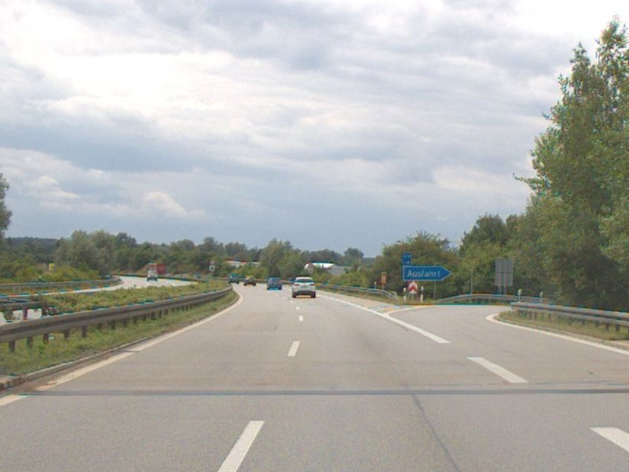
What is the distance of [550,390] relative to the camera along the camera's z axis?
1792 cm

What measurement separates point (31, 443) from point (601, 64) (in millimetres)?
40473

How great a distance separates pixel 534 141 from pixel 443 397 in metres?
36.4

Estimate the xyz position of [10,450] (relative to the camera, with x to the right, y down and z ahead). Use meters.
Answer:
(-2.88, 1.94, 11.93)

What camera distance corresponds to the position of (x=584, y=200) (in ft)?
164

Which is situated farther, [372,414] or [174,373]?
[174,373]

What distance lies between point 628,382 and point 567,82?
33.0 m

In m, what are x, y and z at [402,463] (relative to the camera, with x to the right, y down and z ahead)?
(0.77, 1.89, 10.75)

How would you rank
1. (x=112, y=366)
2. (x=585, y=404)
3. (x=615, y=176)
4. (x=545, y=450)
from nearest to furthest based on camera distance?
(x=545, y=450) → (x=585, y=404) → (x=112, y=366) → (x=615, y=176)

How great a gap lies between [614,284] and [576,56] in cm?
885

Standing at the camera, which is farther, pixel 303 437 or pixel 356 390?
pixel 356 390

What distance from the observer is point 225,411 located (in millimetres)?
15294

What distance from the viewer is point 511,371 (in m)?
21.7

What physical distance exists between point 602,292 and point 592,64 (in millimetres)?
10107

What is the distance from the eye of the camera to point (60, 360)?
76.0ft

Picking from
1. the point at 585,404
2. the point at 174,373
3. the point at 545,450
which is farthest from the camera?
the point at 174,373

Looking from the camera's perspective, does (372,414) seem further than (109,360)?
No

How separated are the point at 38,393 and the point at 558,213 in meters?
36.9

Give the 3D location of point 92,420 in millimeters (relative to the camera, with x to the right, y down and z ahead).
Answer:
(-2563, 2033, 14518)

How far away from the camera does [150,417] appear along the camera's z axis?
587 inches

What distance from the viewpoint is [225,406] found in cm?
1590

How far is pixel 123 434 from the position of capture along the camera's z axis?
512 inches

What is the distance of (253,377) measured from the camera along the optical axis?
2078 centimetres
